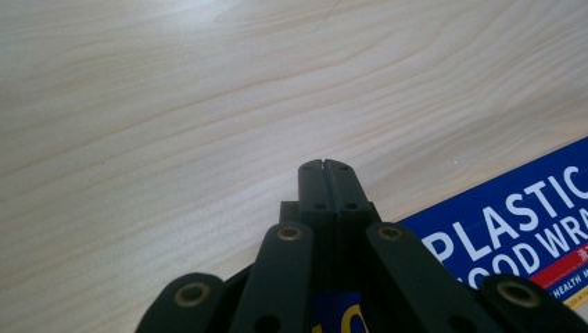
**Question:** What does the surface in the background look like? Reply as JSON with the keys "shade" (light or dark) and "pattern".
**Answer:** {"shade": "light", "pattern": "wood grain"}

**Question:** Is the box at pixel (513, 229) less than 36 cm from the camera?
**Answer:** yes

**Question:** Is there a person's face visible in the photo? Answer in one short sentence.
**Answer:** No, there is no face visible in the photo.

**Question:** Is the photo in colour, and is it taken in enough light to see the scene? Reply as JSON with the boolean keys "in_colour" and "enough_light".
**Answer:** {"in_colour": true, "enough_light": true}

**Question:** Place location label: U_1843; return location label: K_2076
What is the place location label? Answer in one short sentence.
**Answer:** The place location label is U_1843.

